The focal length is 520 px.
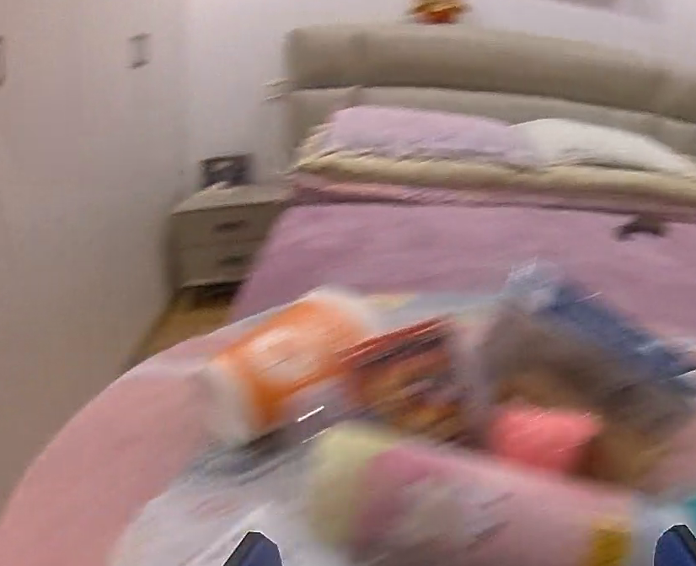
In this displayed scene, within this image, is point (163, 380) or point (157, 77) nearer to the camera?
point (163, 380)

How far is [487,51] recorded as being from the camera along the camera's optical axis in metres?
1.931

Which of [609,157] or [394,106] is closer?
[609,157]

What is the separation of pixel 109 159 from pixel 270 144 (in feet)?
2.774

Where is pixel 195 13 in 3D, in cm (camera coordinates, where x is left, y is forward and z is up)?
(75.3, 208.1, 124.8)

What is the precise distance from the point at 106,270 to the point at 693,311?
167.6 cm

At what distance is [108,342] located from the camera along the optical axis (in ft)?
5.298

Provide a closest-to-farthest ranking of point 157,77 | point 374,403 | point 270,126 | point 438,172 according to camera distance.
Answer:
point 374,403 → point 438,172 → point 157,77 → point 270,126

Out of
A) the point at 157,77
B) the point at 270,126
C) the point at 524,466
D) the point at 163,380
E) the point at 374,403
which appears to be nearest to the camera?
the point at 524,466

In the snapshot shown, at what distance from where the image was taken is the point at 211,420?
0.947ft

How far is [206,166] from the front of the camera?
2303 mm

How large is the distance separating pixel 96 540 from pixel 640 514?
27.4 centimetres

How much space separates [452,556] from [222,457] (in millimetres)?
166

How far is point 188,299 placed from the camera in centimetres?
223.2

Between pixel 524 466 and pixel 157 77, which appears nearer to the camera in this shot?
pixel 524 466

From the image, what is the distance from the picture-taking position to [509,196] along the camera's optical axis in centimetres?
152.3

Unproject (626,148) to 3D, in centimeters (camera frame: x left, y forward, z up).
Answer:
(-95.2, 163.4, 53.1)

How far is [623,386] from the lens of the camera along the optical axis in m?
0.238

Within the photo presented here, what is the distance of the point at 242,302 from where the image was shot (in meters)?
0.969

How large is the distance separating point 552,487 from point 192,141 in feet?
7.907

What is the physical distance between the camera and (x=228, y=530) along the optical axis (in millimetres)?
240

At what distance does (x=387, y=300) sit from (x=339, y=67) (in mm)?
1765

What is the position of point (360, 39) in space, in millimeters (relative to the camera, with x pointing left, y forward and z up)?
(2, 1949, 991)
